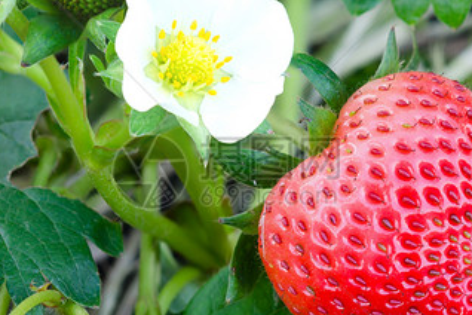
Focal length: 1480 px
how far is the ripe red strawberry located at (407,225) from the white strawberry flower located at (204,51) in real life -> around 4 cm
